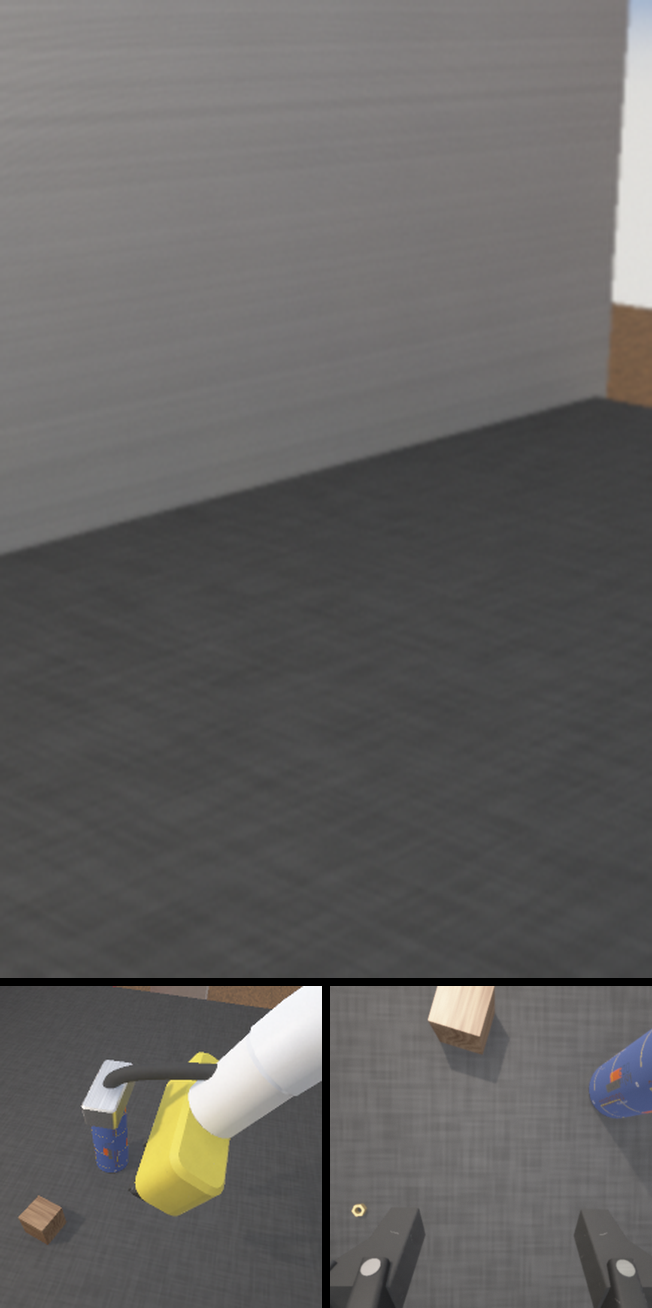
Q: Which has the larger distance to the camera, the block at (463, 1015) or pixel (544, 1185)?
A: Pixel (544, 1185)
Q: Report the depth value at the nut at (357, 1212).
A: 23.6 cm
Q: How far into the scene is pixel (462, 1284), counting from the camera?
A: 23.7 cm
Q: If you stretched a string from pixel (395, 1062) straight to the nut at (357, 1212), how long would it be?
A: 14.0 cm
